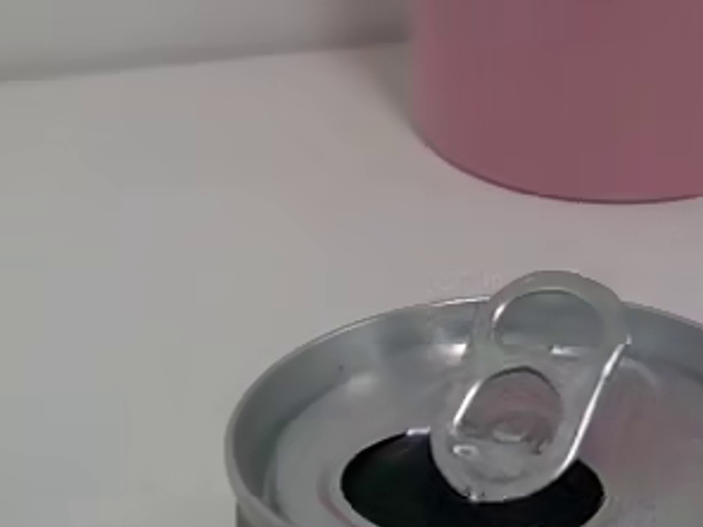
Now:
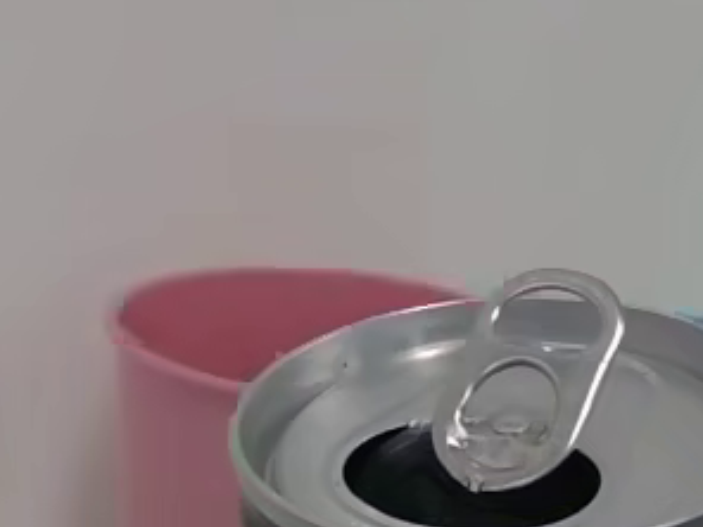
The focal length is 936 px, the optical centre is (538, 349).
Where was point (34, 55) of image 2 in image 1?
out of view
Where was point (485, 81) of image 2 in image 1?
out of view
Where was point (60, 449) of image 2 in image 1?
out of view
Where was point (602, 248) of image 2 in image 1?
out of view
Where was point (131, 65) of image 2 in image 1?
out of view
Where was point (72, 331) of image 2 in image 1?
out of view
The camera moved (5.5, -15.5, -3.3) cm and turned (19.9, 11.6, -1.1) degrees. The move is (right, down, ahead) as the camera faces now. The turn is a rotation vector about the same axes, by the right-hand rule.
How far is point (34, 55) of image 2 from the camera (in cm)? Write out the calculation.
Same point in image 1: out of view, so can't triangulate
Estimated depth ≈ 38.0 cm
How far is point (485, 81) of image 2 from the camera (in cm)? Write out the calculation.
Same point in image 1: out of view, so can't triangulate
Estimated depth ≈ 46.7 cm
